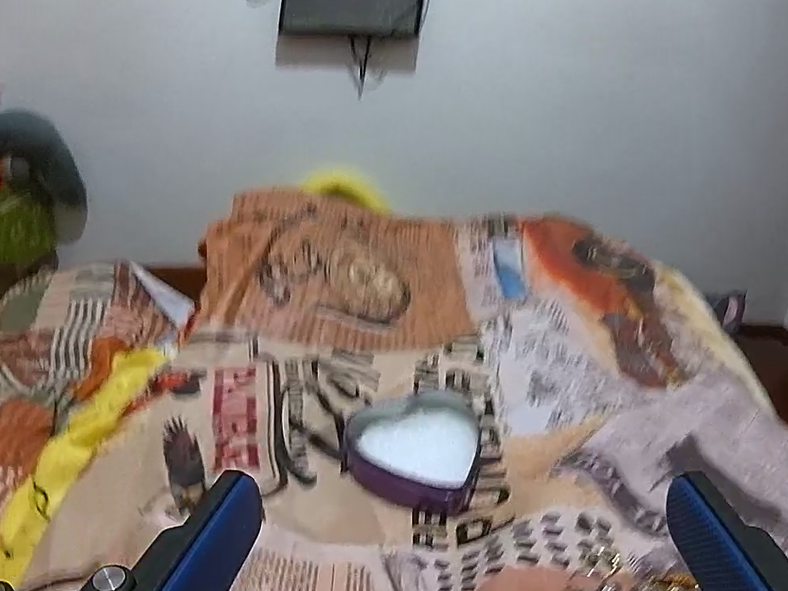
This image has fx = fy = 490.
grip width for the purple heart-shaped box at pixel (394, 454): 10 centimeters.
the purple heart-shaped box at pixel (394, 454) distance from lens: 34 centimeters.
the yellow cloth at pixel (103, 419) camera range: 36 centimeters.
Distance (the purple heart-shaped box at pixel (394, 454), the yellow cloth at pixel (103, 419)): 29 centimeters.
